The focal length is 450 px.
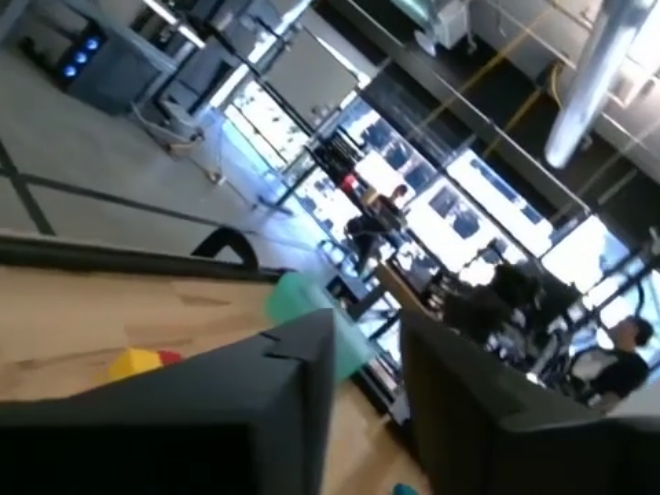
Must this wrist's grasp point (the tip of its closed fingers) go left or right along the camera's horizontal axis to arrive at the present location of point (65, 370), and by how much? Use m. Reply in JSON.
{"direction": "left", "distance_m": 0.215}

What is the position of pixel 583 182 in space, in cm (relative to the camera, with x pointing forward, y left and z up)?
(426.2, -242.2, 62.3)

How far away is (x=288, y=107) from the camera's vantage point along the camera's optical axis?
5017mm

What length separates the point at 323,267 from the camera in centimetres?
477.0

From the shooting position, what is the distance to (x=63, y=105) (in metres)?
2.94

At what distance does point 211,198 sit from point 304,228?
4.883 feet

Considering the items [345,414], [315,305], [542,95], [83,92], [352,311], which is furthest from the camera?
[542,95]

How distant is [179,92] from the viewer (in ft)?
14.40

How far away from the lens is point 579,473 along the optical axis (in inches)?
1.61

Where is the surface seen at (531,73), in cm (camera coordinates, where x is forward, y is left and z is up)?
(440.0, -198.2, 171.4)

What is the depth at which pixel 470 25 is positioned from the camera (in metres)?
4.48

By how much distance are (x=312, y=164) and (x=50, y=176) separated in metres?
3.09

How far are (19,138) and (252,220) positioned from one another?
2.12m

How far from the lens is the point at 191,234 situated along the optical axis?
116.94 inches

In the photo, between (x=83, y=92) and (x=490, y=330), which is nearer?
(x=490, y=330)

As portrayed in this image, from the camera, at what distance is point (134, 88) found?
3476 mm

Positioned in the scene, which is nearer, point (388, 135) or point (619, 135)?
point (619, 135)

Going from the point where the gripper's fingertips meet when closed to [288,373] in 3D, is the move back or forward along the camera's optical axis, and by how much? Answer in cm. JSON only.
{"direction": "back", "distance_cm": 4.3}

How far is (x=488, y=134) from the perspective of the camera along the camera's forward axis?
4507 millimetres

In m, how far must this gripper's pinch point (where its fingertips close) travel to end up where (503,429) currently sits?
0.06

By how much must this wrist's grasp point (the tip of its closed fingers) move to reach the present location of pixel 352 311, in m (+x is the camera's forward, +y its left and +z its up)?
(2.149, -0.104, -0.304)

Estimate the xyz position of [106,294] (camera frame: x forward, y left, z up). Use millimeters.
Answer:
(446, 226, -48)

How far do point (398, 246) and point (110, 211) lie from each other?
2.94 meters

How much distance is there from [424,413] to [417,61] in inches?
201.30

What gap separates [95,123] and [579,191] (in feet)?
13.84

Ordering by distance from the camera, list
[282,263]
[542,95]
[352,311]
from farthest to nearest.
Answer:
[542,95] → [282,263] → [352,311]

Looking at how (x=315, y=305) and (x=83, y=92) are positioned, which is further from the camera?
(x=83, y=92)
